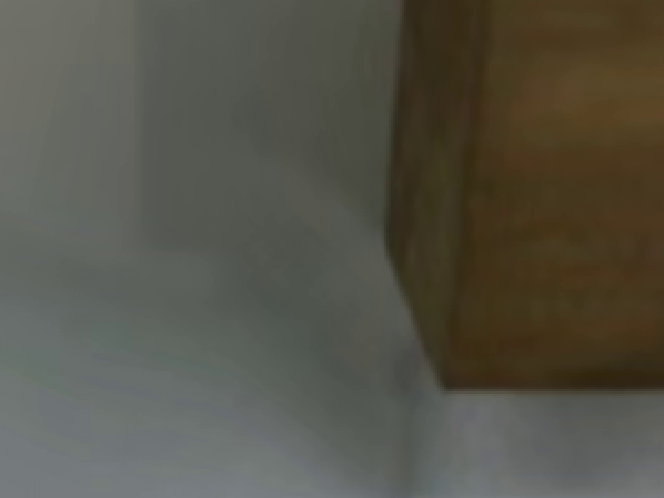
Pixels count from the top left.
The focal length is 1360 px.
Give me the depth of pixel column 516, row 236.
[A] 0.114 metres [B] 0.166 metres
A
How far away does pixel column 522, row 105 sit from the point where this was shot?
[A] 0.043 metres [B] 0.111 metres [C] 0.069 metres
B
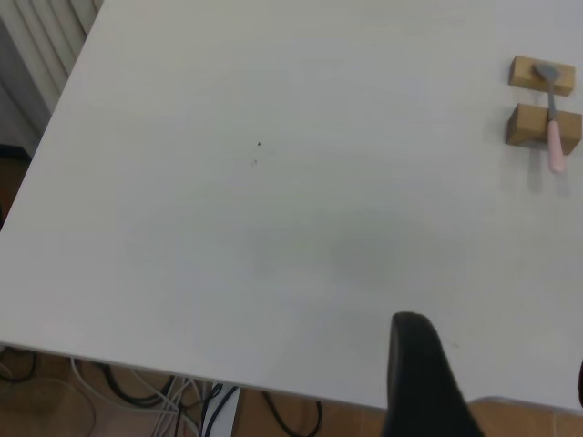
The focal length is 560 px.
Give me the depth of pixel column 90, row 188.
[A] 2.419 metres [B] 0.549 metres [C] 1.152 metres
B
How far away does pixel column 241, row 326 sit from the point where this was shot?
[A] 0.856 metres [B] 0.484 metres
B
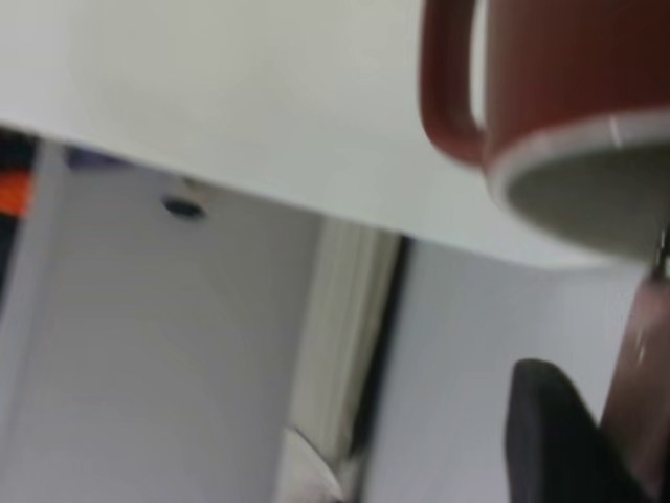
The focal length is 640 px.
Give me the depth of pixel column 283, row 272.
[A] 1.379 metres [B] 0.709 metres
A
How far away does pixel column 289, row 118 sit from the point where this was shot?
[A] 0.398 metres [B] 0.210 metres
A
